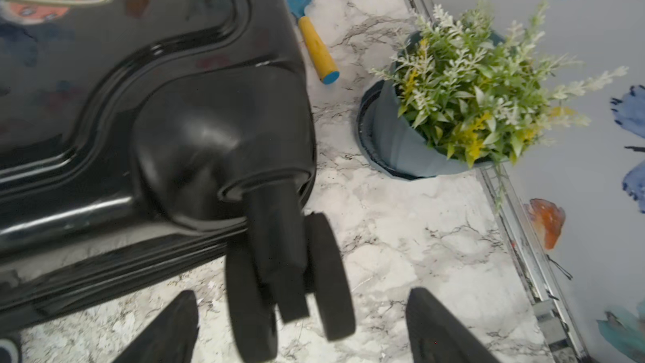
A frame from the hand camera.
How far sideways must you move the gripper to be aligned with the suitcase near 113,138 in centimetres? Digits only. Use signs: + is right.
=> -7.2
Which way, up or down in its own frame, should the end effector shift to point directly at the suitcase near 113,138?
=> up
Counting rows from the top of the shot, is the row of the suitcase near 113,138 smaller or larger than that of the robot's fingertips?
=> smaller
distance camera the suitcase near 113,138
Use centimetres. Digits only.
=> 10.6
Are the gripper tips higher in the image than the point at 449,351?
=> yes
